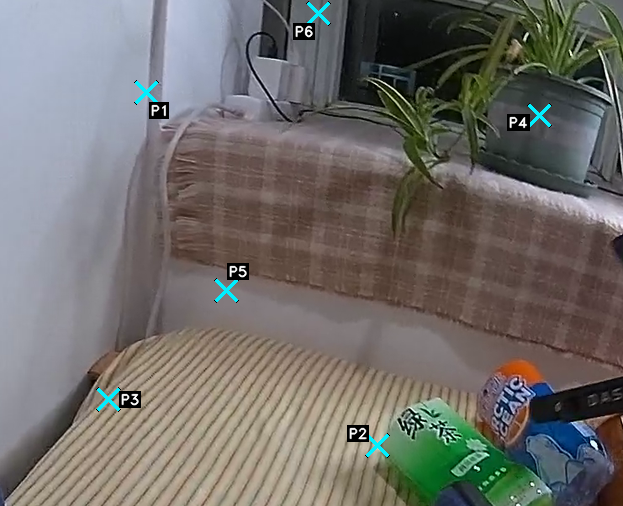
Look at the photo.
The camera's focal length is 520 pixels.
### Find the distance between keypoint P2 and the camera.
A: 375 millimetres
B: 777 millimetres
A

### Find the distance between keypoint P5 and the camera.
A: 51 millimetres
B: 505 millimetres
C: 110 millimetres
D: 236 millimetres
B

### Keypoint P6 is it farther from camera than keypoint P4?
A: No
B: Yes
B

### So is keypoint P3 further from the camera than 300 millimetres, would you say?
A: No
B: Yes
B

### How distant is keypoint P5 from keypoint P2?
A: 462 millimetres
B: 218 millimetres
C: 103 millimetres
B

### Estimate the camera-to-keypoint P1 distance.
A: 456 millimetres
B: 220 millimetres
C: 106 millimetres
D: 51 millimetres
A

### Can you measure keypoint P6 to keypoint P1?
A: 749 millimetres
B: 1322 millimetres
A

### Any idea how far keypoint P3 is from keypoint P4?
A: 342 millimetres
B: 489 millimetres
B

